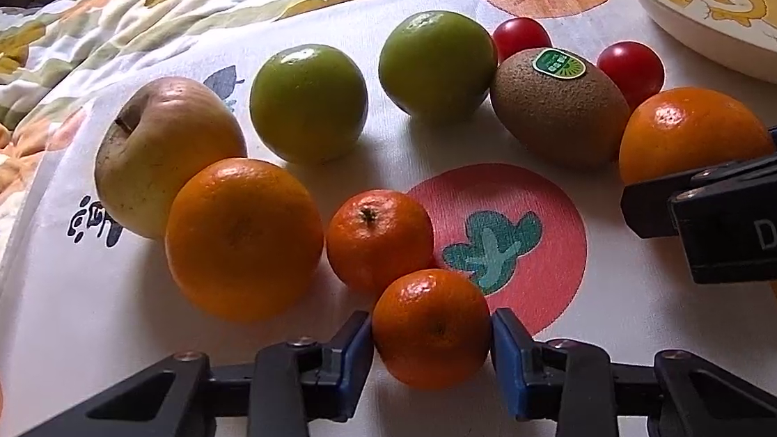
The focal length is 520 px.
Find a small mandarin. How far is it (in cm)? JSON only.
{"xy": [432, 328], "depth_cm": 13.8}
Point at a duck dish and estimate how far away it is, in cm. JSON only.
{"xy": [762, 3], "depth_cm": 27.6}
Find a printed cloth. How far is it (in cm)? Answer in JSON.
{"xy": [651, 323], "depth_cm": 16.7}
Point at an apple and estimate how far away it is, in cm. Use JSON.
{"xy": [167, 152], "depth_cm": 18.5}
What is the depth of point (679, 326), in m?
0.16
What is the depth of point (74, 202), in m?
0.26
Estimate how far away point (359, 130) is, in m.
0.24
